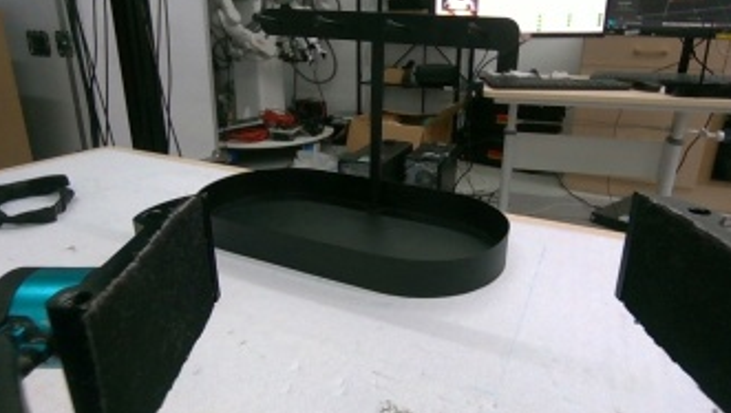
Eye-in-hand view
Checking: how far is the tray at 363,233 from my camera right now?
1.5 feet

